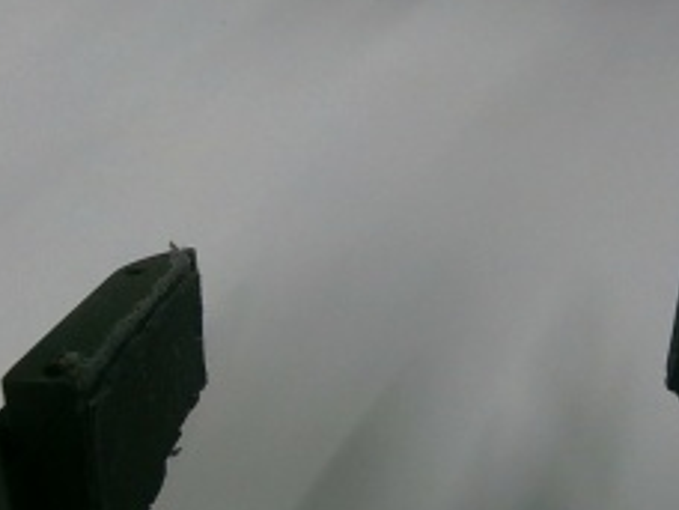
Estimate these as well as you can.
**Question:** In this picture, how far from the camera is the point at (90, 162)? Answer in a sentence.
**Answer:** In this image, the depth of the point at (90, 162) is roughly 19.3 cm.

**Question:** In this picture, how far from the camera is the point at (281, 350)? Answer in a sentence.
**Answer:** In this image, the depth of the point at (281, 350) is roughly 15.2 cm.

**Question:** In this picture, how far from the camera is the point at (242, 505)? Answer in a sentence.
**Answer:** In this image, the depth of the point at (242, 505) is roughly 13.3 cm.

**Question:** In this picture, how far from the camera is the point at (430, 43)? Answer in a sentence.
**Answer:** In this image, the depth of the point at (430, 43) is roughly 21.5 cm.

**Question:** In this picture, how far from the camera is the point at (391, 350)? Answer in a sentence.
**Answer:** In this image, the depth of the point at (391, 350) is roughly 15.1 cm.

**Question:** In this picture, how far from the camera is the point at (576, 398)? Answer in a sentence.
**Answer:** In this image, the depth of the point at (576, 398) is roughly 14.0 cm.

